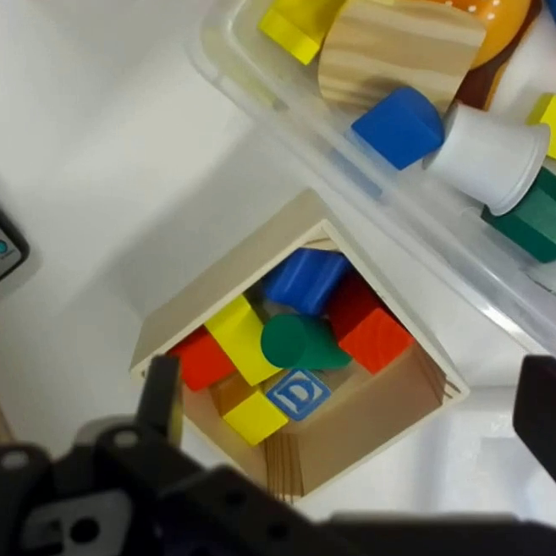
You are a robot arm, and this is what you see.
With the orange block @ (209, 366) as the goal, is the required motion of the small wooden box @ (382, 403) to the left or to the right in the image? left
right or left: where does the orange block @ (209, 366) have to go to get to the red-orange block @ (374, 337)? right
Is the red-orange block @ (374, 337) narrow enough to be grasped by fingers that can open only to 6 centimeters? yes
